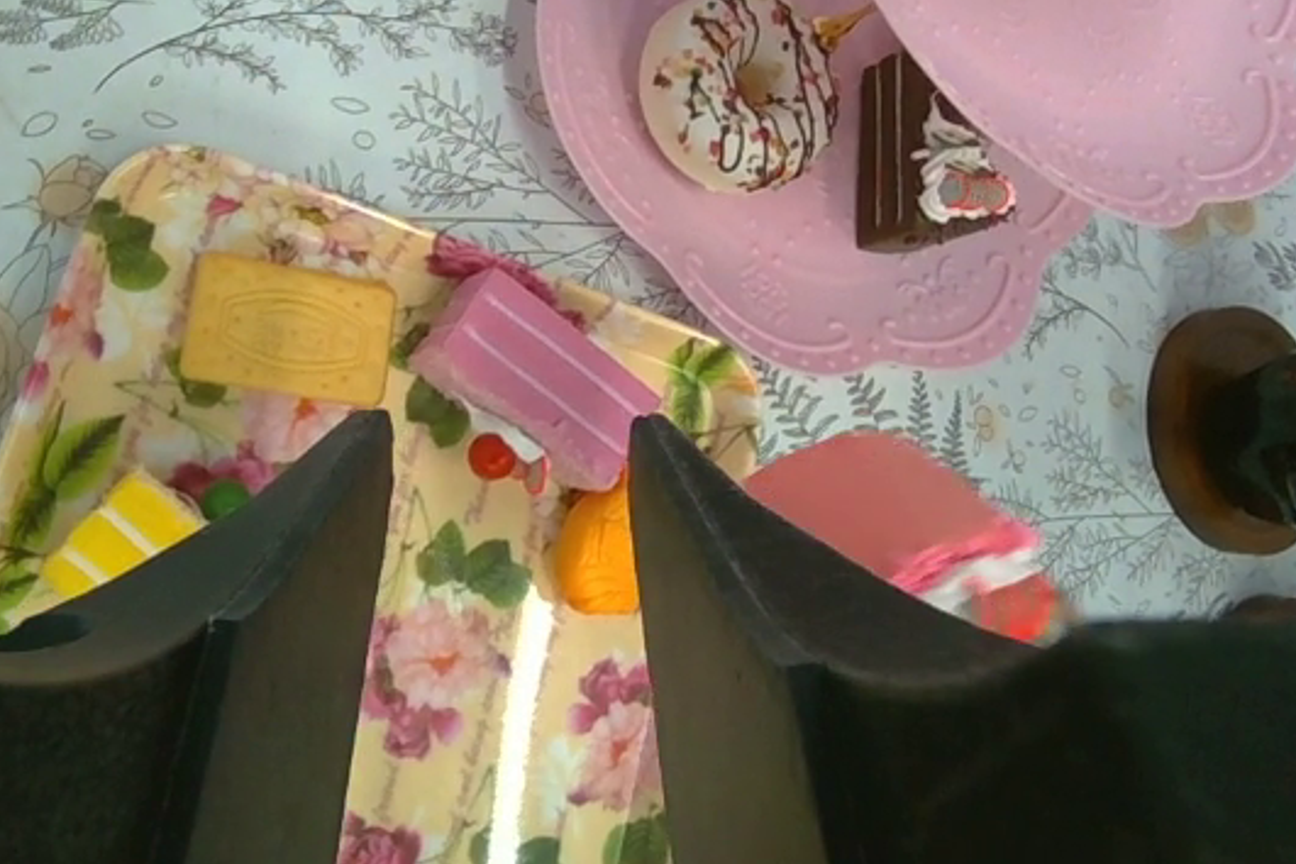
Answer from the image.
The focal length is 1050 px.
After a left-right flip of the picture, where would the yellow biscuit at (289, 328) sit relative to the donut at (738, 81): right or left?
right
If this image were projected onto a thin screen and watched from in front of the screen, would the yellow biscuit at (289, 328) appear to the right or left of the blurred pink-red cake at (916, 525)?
left
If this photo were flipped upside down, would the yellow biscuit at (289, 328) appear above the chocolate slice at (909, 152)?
yes
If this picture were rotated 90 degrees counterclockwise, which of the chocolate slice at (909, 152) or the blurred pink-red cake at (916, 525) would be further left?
the chocolate slice
